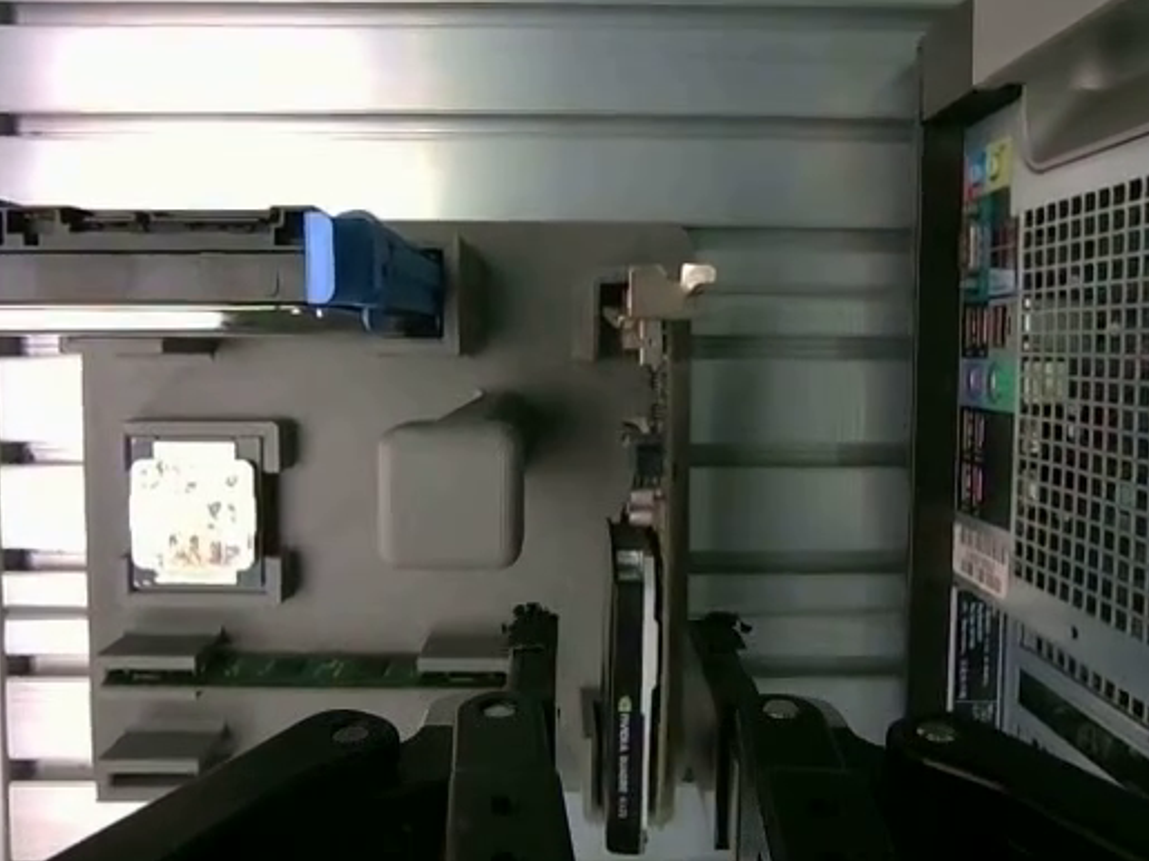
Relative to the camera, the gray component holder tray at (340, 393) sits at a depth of 0.314 m.
